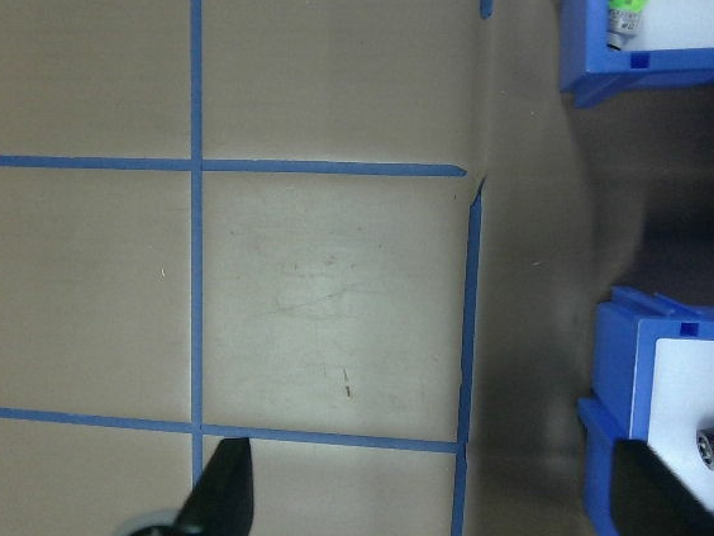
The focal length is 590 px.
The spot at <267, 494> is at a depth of 53.4cm.
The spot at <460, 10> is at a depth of 46.3cm.
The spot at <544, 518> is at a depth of 50.1cm.
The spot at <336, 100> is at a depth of 48.4cm.
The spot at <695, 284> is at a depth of 46.2cm.
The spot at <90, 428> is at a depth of 55.1cm.
